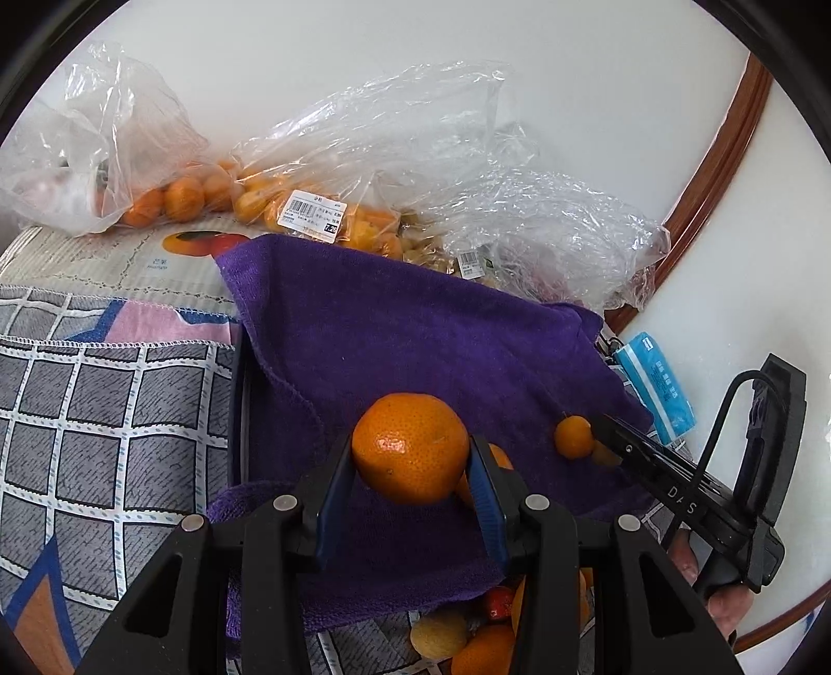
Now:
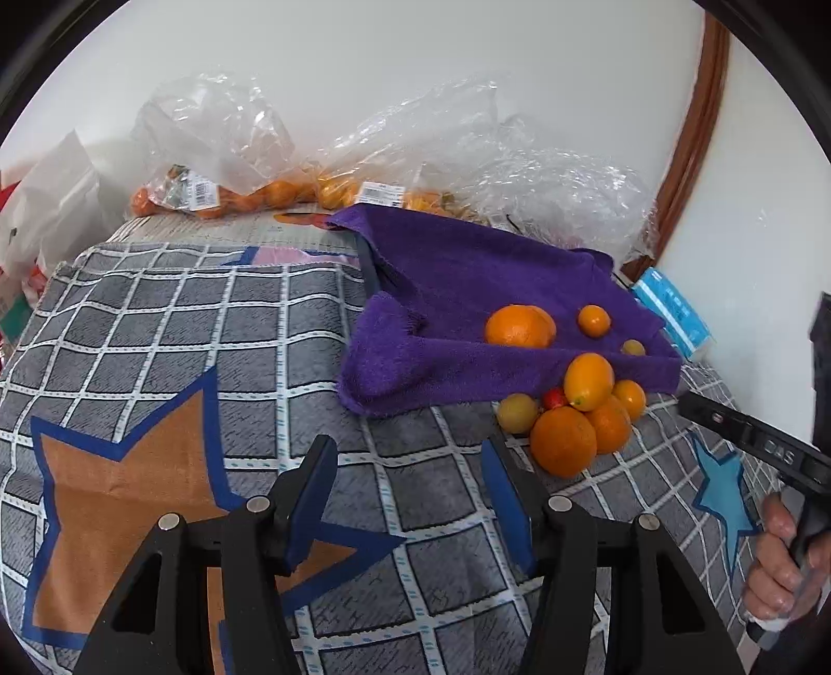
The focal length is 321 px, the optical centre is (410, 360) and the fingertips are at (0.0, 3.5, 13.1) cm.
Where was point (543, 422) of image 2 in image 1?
[471, 651]
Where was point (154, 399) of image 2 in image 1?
out of view
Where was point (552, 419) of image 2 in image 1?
[484, 648]
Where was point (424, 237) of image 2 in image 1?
[357, 289]
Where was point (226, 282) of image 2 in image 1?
[69, 375]
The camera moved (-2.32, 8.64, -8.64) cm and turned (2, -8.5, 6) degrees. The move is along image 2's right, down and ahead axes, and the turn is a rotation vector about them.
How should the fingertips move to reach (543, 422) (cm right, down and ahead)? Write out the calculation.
Match in image 1: (471, 651)
Lens distortion: too large to triangulate
Estimated depth ≈ 16.1 cm
Right of the camera ≈ 7.2 cm
Down from the camera ≈ 3.4 cm
Offset = (right, down, depth) - fingertips = (7.2, 3.4, 16.1) - (0.0, 3.5, 13.1) = (7.2, -0.1, 3.0) cm
Is that point where the fingertips would close? no
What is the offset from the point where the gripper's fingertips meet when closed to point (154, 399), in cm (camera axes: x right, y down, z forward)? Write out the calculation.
Match in image 1: out of view, so can't triangulate
Estimated depth ≈ 12.3 cm
Right of the camera ≈ -12.9 cm
Down from the camera ≈ 2.0 cm
Offset = (right, down, depth) - fingertips = (-12.9, 2.0, 12.3) - (0.0, 3.5, 13.1) = (-12.9, -1.5, -0.8) cm
Is that point where the fingertips would close? no
